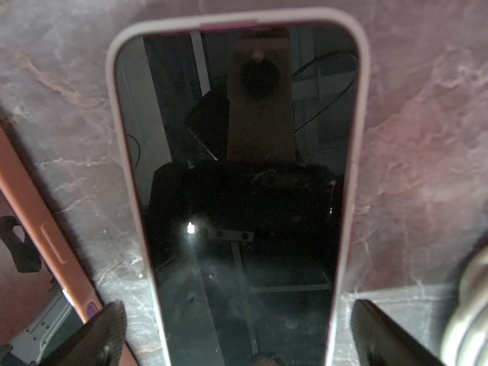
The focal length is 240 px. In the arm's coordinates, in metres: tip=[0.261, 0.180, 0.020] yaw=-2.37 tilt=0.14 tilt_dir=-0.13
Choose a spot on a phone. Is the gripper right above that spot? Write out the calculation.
Phone: pixel (221, 198)
Where the gripper would land: (236, 310)
Offset right in the picture ≈ -0.006 m
Offset up in the picture ≈ 0.045 m
Picture right, in the arm's axes = (cos(yaw), sin(yaw)) = (cos(-2.37), sin(-2.37)) = (-0.717, -0.697)
Picture up, in the arm's axes = (-sin(yaw), cos(yaw)) = (0.697, -0.717)
Move = offset right × picture right + offset up × picture up = -0.006 × (-0.717, -0.697) + 0.045 × (0.697, -0.717) = (0.036, -0.028) m
New position = tip + move = (0.261, 0.180) + (0.036, -0.028) = (0.297, 0.152) m
Distance to move = √(0.036² + (-0.028)²) = 0.046 m
Lined up (within 0.02 m)? 0.046 ≥ 0.02, so no
